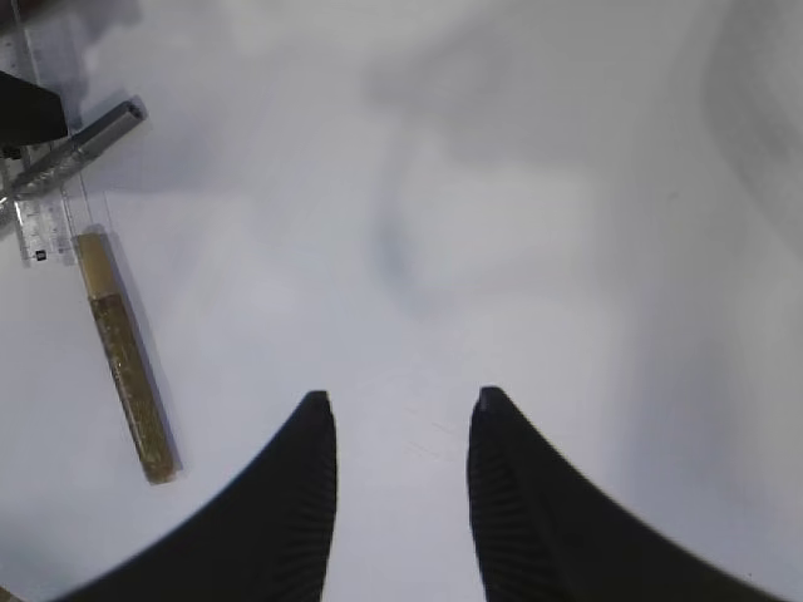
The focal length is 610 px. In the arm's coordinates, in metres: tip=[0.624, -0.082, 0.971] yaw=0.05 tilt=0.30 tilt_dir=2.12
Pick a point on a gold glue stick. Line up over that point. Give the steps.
Gold glue stick: at (127, 364)
Spot straight below the gripper: (445, 271)
Error right in the picture ≈ -0.156 m
Error up in the picture ≈ -0.048 m
Picture right, in the arm's axes = (cos(yaw), sin(yaw)) = (cos(0.05), sin(0.05)) = (0.999, 0.050)
Picture up, in the arm's axes = (-sin(yaw), cos(yaw)) = (-0.050, 0.999)
Move = error right × picture right + error up × picture up = -0.156 × (0.999, 0.050) + (-0.048) × (-0.050, 0.999) = (-0.153, -0.056) m
New position = tip + move = (0.624, -0.082) + (-0.153, -0.056) = (0.471, -0.138) m
Length of the move = √((-0.153)² + (-0.056)²) = 0.163 m
Lined up before the move (within 0.02 m)? 0.163 ≥ 0.02, so no
